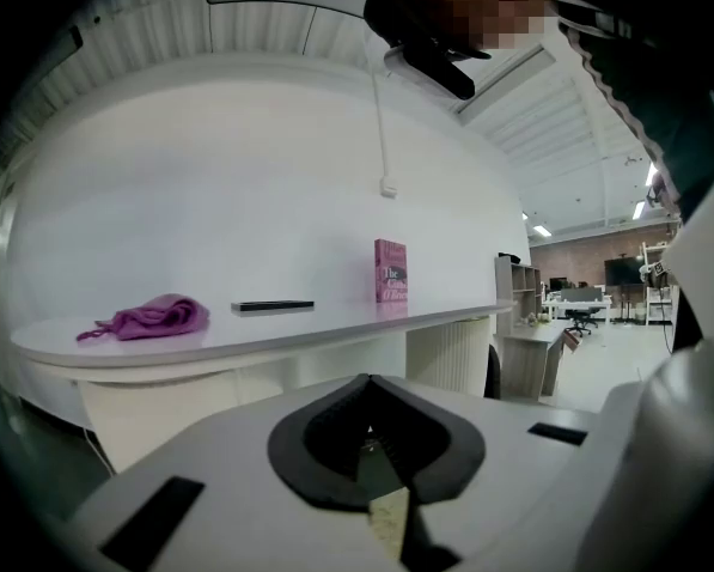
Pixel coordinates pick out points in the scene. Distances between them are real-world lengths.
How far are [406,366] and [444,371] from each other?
0.459ft

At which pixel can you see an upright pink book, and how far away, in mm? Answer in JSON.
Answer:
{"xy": [390, 271], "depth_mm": 672}

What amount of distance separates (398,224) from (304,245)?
48.0 centimetres

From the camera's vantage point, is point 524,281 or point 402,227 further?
point 524,281

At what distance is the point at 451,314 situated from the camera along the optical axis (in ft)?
0.978

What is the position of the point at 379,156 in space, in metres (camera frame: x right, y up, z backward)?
(0.119, 0.715, -0.863)

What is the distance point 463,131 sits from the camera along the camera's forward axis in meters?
1.256

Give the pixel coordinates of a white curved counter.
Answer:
(281, 330)

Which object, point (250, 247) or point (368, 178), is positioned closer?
point (250, 247)

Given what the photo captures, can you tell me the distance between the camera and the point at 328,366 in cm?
68.0

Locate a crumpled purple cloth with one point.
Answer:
(148,316)

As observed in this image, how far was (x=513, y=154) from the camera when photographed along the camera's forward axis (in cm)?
161.0

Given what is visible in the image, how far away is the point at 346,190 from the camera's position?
0.778 m

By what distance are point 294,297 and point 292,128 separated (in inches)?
32.20

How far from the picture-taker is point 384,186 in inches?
32.21

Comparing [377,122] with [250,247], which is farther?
[377,122]

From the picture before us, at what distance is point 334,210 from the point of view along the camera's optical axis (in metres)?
0.752

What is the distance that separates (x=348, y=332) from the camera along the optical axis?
0.192 m

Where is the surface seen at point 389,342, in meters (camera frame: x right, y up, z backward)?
(0.146, -0.259, -0.791)

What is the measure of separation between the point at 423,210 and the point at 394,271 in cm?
51.7
